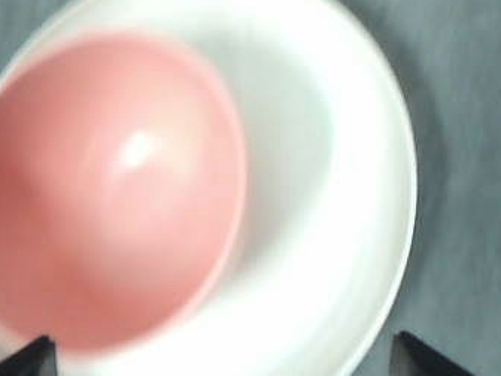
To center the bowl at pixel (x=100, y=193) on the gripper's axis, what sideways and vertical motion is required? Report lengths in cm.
It's 5.5cm left and 3.7cm down.
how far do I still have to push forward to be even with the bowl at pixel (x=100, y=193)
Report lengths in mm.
Around 180mm to go.
